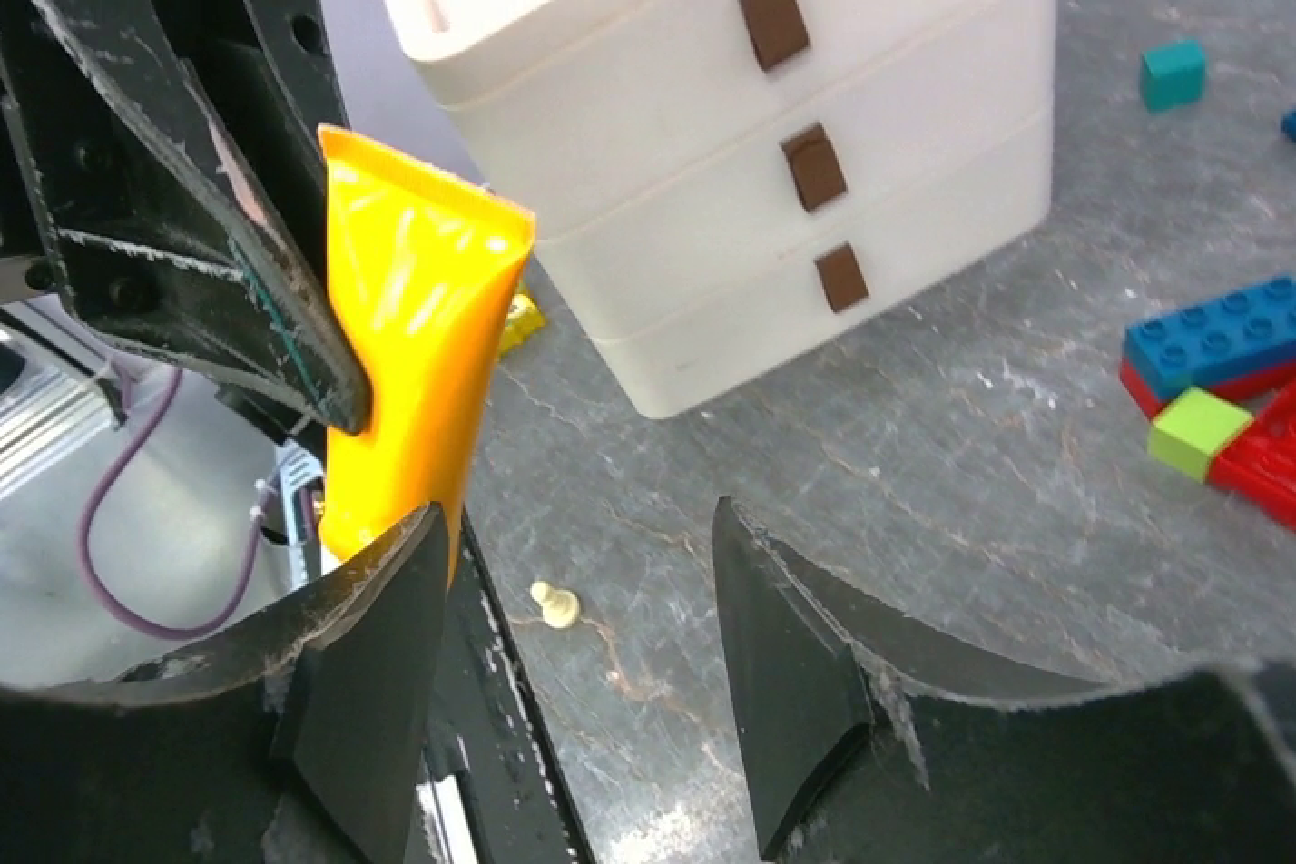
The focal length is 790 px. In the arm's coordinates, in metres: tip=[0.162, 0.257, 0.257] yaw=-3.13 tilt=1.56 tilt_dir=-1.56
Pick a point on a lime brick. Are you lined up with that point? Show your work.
Lime brick: pixel (1198, 423)
Where the gripper would land, going straight down: (822, 807)
Error right in the image ≈ 0.184 m
Error up in the image ≈ 0.124 m
Image right, in the arm's axes = (cos(yaw), sin(yaw)) = (cos(-3.13), sin(-3.13)) = (-1.000, -0.012)
Image up, in the arm's axes = (-sin(yaw), cos(yaw)) = (0.012, -1.000)
Move = error right × image right + error up × image up = 0.184 × (-1.000, -0.012) + 0.124 × (0.012, -1.000) = (-0.183, -0.126) m
New position = tip + move = (0.162, 0.257) + (-0.183, -0.126) = (-0.021, 0.131) m
Distance to move = √((-0.183)² + (-0.126)²) = 0.222 m
Lined up (within 0.02 m)? 0.222 ≥ 0.02, so no
